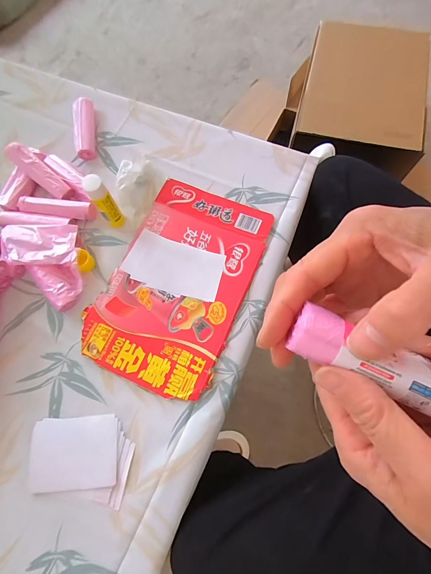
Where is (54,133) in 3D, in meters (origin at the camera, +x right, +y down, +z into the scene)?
(-0.300, -0.286, 0.576)

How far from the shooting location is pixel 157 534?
1.227ft

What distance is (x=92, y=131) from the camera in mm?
546

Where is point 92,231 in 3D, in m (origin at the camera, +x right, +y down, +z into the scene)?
(-0.201, -0.092, 0.505)

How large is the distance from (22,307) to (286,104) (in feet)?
3.404

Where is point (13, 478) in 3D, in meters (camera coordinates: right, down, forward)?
(-0.260, 0.246, 0.397)

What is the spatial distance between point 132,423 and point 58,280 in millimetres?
234

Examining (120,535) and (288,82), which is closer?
(120,535)

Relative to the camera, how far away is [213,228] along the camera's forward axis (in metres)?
0.500

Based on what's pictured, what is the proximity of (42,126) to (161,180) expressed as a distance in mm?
266

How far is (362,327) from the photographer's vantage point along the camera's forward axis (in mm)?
138

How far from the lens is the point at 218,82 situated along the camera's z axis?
1.127m

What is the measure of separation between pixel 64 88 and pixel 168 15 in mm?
969

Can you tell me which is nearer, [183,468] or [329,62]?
[183,468]

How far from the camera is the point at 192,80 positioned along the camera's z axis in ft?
3.806

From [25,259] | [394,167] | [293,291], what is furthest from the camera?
[394,167]

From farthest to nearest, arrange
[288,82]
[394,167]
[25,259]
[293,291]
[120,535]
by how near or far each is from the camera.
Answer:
[288,82] > [394,167] > [25,259] > [120,535] > [293,291]

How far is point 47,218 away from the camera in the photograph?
1.631ft

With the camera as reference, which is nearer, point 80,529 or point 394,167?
point 80,529

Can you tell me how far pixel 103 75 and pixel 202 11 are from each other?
1.555 ft

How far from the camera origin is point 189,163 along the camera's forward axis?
0.539 m

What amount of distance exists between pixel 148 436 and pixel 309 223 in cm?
42.2

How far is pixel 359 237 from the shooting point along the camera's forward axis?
0.511 ft
